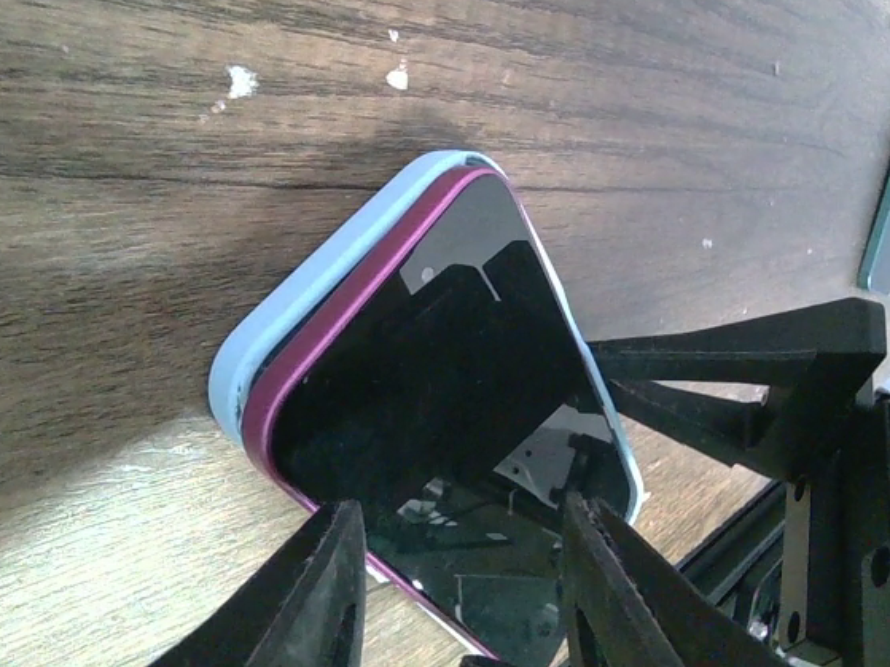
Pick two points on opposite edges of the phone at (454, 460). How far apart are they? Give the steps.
True size ≈ 6.9 cm
Edges: (371, 558), (573, 320)
Size in pixels = sqrt((573 - 371)^2 + (558 - 320)^2) = 312 px
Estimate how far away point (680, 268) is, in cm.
22.8
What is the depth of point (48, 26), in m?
0.083
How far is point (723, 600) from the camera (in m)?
0.359
